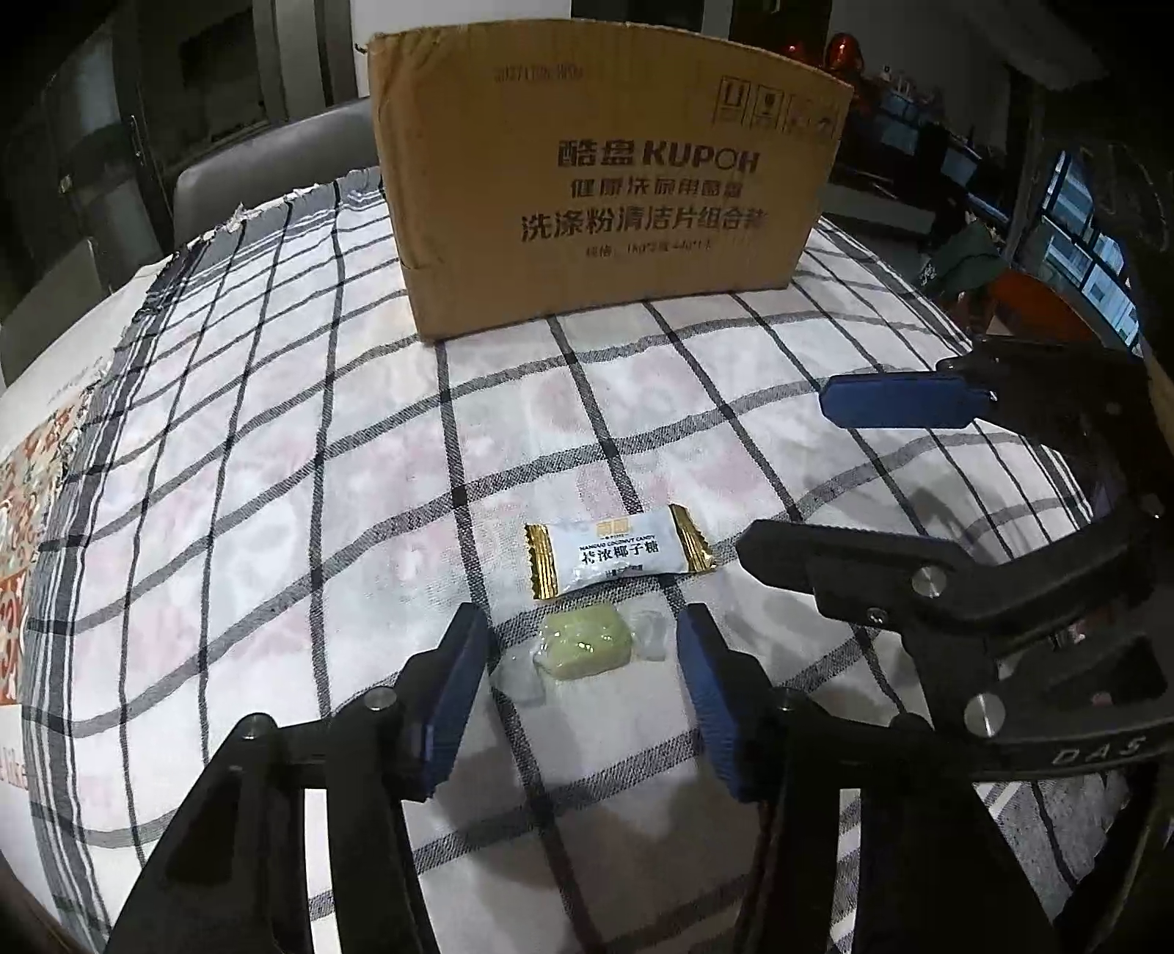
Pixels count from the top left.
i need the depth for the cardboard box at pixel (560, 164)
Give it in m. Somewhere near 0.146 m.
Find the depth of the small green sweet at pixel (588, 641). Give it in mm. 126 mm from the camera.
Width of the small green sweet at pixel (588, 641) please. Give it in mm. 28 mm, roughly.
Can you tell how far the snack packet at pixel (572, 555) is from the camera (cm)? Somewhere near 14.2 cm.
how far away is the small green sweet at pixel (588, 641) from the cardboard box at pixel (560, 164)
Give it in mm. Somewhere around 179 mm.
